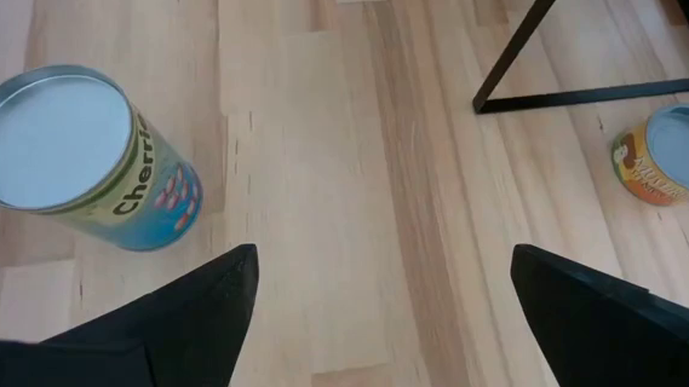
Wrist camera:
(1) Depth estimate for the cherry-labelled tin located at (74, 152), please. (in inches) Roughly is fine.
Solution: The depth is 6 in.
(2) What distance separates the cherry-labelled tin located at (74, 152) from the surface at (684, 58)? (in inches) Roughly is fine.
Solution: Around 17 in.
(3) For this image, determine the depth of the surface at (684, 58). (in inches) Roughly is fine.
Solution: Depth: 12 in.
